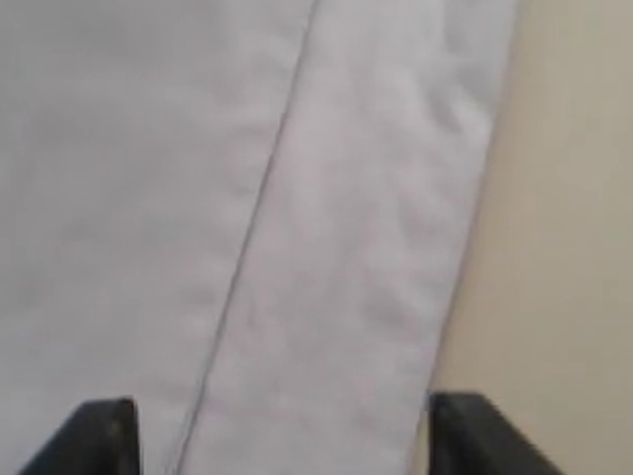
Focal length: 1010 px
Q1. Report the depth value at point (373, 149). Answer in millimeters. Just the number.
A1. 224

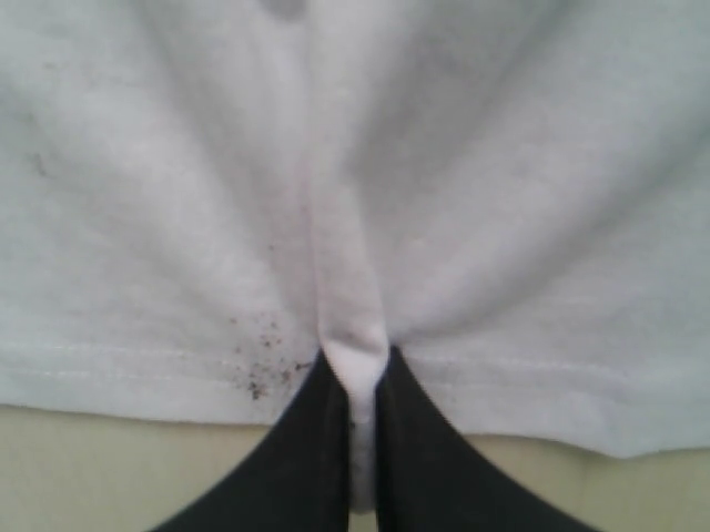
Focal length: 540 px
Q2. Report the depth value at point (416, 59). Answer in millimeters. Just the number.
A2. 93

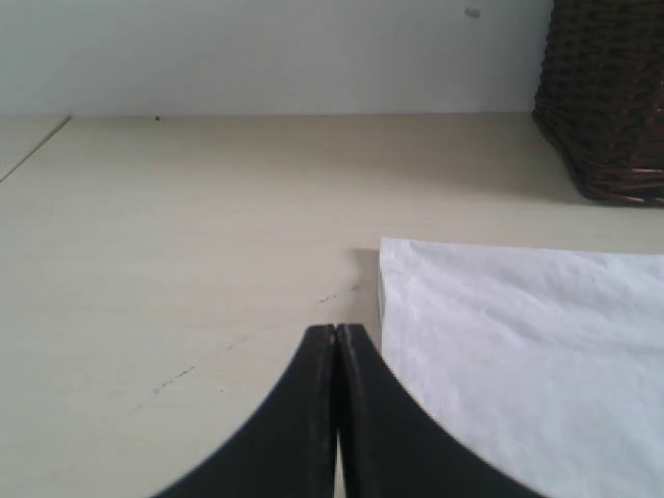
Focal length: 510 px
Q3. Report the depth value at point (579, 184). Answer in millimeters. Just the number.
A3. 509

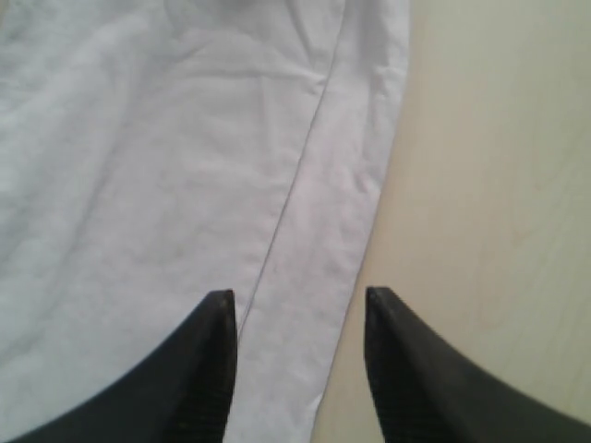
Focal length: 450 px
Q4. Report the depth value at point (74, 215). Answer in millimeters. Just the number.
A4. 262

